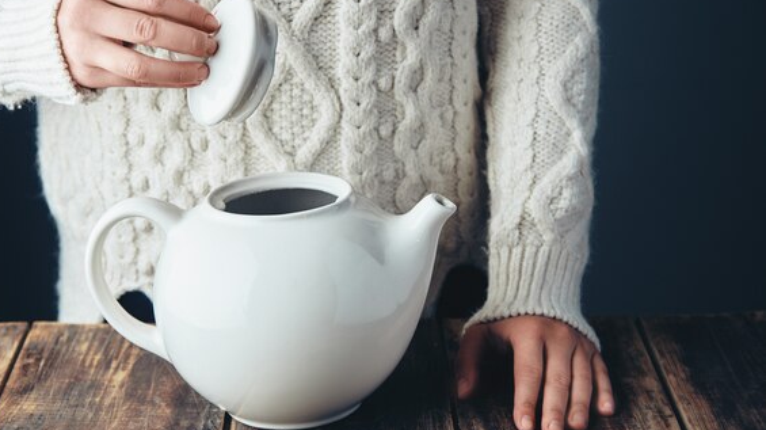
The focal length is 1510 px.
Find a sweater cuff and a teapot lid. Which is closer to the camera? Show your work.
Sweater cuff: at (534, 286), depth ≈ 131.4 cm
Teapot lid: at (235, 64), depth ≈ 106.7 cm
Compare the depths: 106.7 < 131.4
Closer to the camera: teapot lid
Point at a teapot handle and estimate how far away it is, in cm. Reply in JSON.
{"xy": [99, 280], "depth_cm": 114.7}
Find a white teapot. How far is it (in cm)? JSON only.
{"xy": [281, 295], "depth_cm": 105.0}
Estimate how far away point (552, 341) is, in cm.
126.3
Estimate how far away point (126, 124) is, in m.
1.343
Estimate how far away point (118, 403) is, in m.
1.193
